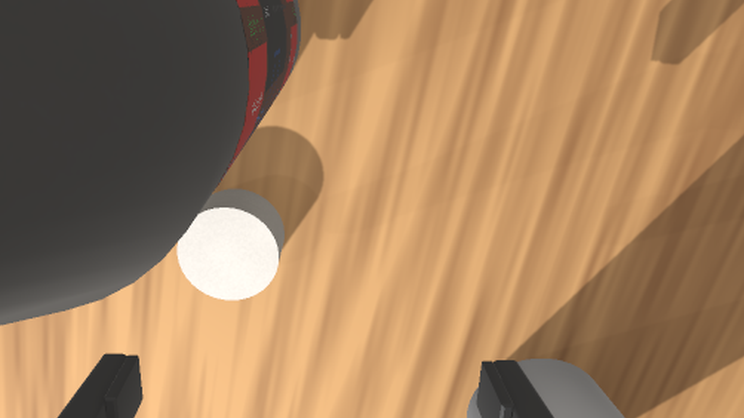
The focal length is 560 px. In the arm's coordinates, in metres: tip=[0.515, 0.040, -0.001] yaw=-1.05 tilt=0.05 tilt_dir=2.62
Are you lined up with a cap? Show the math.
Cap: pixel (233, 245)
Spot straight below the gripper: (320, 262)
Error right in the picture ≈ -0.024 m
Error up in the picture ≈ 0.013 m
Picture right, in the arm's axes = (cos(yaw), sin(yaw)) = (cos(-1.05), sin(-1.05)) = (0.498, -0.867)
Picture up, in the arm's axes = (-sin(yaw), cos(yaw)) = (0.867, 0.498)
Move = error right × picture right + error up × picture up = -0.024 × (0.498, -0.867) + 0.013 × (0.867, 0.498) = (-0.001, 0.027) m
Target = tip + move = (0.515, 0.040) + (-0.001, 0.027) = (0.514, 0.067) m
Distance to move = √((-0.001)² + 0.027²) = 0.027 m
Lined up (within 0.02 m)? 0.027 ≥ 0.02, so no
